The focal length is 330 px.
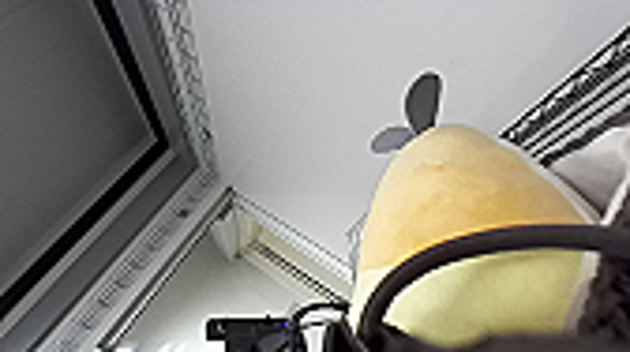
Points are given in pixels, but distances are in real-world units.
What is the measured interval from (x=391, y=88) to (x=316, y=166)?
460 mm

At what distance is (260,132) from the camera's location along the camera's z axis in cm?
113.3

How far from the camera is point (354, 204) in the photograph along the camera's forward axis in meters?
1.138

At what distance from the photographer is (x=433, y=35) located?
0.548 metres

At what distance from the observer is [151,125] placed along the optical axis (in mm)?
1729

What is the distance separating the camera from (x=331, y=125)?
0.885 meters

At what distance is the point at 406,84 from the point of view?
65.4 centimetres

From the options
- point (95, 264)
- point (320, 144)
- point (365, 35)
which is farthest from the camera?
point (95, 264)

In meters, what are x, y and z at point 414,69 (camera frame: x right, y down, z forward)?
(0.205, -0.208, 0.619)

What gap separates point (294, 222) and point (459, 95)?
44.10 inches

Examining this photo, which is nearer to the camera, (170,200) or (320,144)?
(320,144)

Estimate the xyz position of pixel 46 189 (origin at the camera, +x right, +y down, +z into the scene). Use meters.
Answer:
(-1.116, 0.044, 1.403)

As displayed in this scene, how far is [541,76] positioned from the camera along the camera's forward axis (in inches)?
19.75

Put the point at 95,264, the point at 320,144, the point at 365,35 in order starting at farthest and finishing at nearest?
the point at 95,264 > the point at 320,144 > the point at 365,35

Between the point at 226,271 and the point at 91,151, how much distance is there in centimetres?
170.0

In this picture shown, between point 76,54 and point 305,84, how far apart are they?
0.942 meters

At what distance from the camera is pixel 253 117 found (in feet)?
3.571

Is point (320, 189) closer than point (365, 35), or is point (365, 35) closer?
point (365, 35)

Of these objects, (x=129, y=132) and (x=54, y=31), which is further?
(x=129, y=132)

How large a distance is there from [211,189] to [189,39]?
2.923 feet

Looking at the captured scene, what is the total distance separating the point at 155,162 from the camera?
5.591 feet

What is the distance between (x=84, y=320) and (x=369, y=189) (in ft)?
4.362

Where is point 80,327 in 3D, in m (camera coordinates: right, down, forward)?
(-0.953, 0.631, 1.378)
